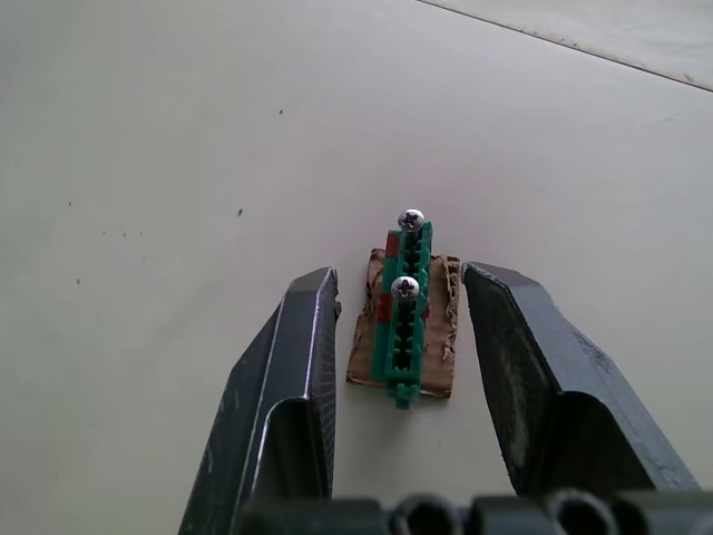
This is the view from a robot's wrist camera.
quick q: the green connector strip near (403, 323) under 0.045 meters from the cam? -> no
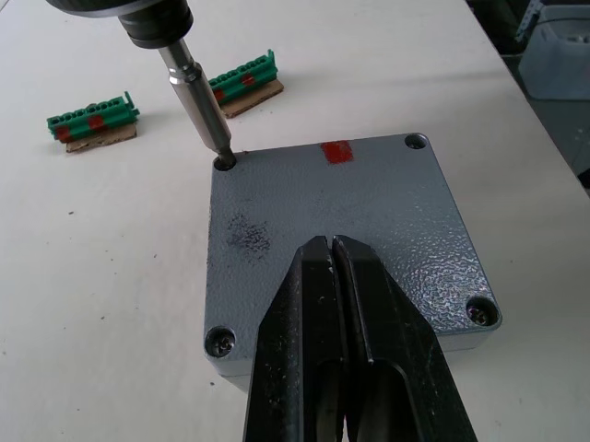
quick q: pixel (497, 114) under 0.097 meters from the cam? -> no
